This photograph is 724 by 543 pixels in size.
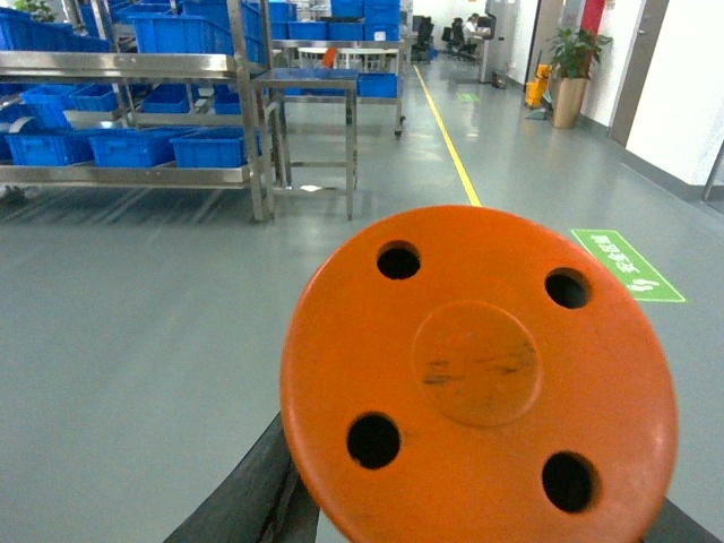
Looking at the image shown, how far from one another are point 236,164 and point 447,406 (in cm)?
248.1

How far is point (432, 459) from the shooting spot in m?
0.075

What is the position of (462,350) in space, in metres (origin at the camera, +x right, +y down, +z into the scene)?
(0.016, 0.012, 0.081)

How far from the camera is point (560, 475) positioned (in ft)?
0.262

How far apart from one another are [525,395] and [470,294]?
0.80 inches

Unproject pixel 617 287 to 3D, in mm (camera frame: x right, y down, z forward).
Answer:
(49, 1, 90)

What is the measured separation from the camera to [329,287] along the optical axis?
0.087 metres

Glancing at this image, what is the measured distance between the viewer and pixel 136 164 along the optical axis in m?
2.403

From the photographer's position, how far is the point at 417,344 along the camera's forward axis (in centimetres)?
8.3

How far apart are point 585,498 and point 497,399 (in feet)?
0.072

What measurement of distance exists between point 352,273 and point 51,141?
2.935 m

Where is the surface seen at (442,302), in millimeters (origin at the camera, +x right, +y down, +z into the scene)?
(14, 4, 86)

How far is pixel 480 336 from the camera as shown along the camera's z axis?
0.082m

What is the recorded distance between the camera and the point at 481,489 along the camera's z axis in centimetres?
7.2

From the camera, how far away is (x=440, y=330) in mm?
83

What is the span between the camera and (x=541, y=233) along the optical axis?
9.0cm

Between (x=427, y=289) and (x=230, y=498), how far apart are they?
50 mm
